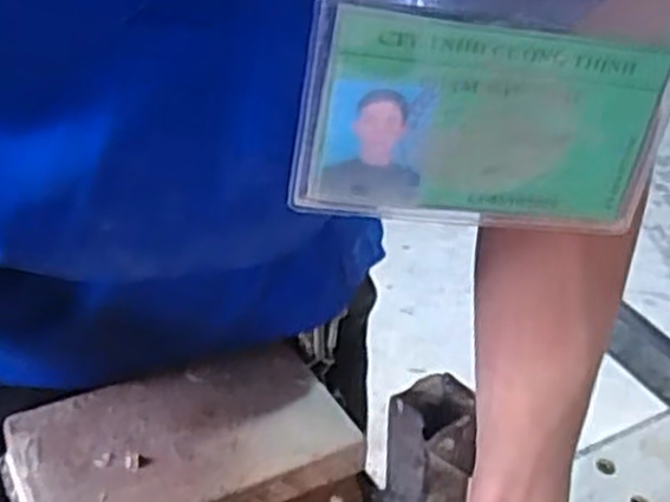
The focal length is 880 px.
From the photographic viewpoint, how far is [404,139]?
0.765ft

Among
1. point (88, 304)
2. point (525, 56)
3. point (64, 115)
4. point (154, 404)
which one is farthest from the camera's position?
point (154, 404)

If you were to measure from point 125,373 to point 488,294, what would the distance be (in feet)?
0.64

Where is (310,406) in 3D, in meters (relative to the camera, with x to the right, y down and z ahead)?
(-0.013, 0.081, 0.461)

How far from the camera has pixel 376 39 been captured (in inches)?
8.62

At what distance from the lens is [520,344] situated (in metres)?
0.37

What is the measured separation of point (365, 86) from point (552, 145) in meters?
0.06

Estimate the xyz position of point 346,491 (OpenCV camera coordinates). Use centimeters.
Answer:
(0.6, 12.6, 46.6)

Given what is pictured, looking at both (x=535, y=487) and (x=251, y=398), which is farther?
(x=251, y=398)

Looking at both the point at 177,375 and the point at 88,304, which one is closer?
the point at 88,304

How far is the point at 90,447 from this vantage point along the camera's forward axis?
428 mm

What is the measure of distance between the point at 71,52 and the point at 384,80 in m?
0.10

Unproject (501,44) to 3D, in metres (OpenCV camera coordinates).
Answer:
(0.043, -0.053, 0.223)

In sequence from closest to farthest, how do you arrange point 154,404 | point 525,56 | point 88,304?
point 525,56, point 88,304, point 154,404

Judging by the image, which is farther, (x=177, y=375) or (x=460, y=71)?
(x=177, y=375)

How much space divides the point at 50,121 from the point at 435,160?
12.6 centimetres

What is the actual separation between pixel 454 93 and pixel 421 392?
0.763 ft

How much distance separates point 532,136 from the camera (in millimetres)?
238

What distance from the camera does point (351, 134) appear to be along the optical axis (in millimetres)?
232

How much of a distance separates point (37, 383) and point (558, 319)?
26.0 cm

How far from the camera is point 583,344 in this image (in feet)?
1.20

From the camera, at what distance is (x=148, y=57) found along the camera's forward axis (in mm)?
261

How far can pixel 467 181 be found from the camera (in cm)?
24.3
